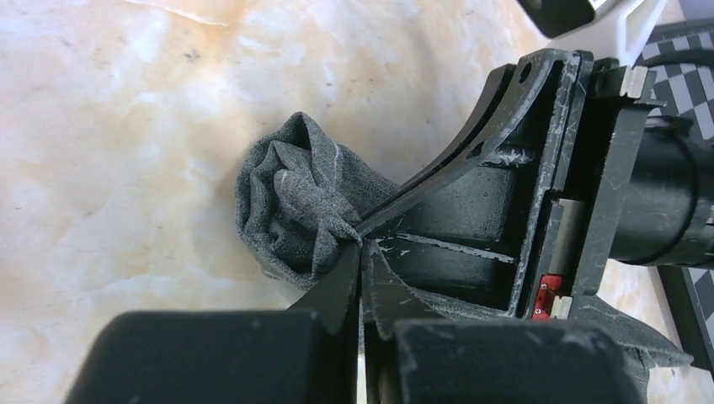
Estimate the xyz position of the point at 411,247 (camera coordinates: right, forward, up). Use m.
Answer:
(0.019, 0.145, -0.018)

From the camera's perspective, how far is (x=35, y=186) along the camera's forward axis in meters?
0.131

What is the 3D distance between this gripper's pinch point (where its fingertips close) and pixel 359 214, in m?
0.021

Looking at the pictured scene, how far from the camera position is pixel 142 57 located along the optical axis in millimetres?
153

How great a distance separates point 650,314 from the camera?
317 millimetres

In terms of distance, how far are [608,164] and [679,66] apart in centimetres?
35.8

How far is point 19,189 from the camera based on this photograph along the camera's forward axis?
0.423 ft

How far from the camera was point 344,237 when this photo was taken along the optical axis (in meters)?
0.142

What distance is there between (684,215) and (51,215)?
0.237 metres

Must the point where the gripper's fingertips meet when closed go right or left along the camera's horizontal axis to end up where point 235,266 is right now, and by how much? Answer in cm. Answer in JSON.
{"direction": "left", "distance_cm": 5.6}

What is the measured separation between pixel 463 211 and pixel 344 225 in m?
0.047

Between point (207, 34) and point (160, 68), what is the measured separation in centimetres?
2.7

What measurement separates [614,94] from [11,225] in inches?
8.21

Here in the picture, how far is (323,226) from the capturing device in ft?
0.462

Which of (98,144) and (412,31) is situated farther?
(412,31)

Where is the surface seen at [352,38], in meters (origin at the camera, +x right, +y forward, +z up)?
(-0.006, 0.204, 0.092)

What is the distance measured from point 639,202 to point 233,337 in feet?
0.506

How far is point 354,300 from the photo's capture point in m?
0.091

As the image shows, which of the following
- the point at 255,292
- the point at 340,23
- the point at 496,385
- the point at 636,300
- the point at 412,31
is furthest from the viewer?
the point at 636,300

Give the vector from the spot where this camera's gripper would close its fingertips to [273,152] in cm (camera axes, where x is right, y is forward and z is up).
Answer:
(-4.0, 1.5, 4.1)

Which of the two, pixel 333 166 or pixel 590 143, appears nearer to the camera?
pixel 590 143

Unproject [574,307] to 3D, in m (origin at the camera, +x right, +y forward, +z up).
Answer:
(0.077, 0.132, -0.039)

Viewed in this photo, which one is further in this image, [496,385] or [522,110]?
[522,110]

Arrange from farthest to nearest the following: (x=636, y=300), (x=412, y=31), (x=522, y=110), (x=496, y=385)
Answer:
(x=636, y=300)
(x=412, y=31)
(x=522, y=110)
(x=496, y=385)

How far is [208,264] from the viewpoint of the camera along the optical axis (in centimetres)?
15.5

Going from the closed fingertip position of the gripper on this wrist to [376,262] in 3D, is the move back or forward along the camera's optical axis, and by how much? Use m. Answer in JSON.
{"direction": "back", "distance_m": 0.032}

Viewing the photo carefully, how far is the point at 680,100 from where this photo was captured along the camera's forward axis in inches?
13.81
